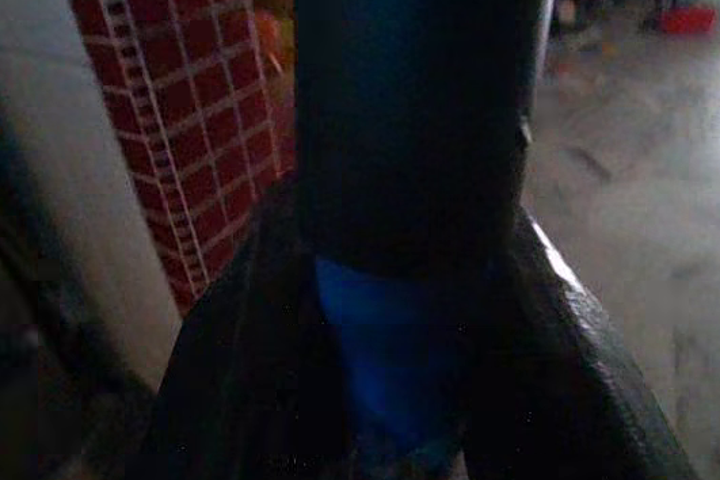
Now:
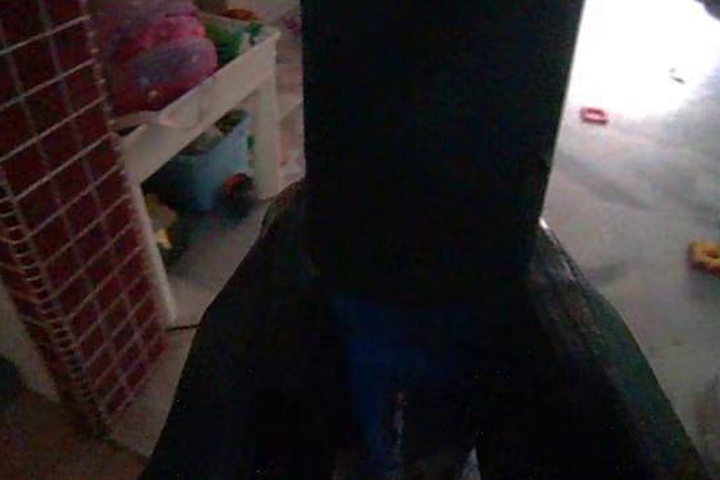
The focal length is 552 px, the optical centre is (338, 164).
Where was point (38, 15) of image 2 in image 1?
[234, 124]
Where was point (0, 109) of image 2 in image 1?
[204, 205]
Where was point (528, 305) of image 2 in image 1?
on the gripper
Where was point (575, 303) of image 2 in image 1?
on the gripper
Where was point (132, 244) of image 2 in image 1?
hidden
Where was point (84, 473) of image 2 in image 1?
out of view
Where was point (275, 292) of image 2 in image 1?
on the gripper
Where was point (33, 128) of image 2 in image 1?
[227, 220]
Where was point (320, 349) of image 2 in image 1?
on the gripper
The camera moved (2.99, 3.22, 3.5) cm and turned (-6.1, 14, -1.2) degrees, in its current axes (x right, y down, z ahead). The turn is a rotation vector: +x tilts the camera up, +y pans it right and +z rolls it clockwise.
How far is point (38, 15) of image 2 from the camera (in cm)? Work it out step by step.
In image 1: (234, 124)
Lens distortion: small
With the camera's turn undone = (234, 124) rotated by (6.1, -14, 1.2) degrees = (83, 54)
Parallax in x = 83 - 38 = 45 px
Pixels from centre = 83 - 338 = -255 px
Depth = (focal length * move right - pixels from centre * move ahead) / parallax = (552 * 2.99 - (-255) * 3.5) / 45 = (1650.48 - (-892.5)) / 45 = 2542.98 / 45 = 56.5 cm
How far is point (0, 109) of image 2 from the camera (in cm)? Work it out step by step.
In image 1: (204, 205)
Lens distortion: small
With the camera's turn undone = (204, 205) rotated by (6.1, -14, 1.2) degrees = (49, 142)
Parallax in x = 49 - 0 = 49 px
Pixels from centre = 49 - 338 = -289 px
Depth = (focal length * move right - pixels from centre * move ahead) / parallax = (552 * 2.99 - (-289) * 3.5) / 49 = (1650.48 - (-1011.5)) / 49 = 2661.98 / 49 = 54.3 cm
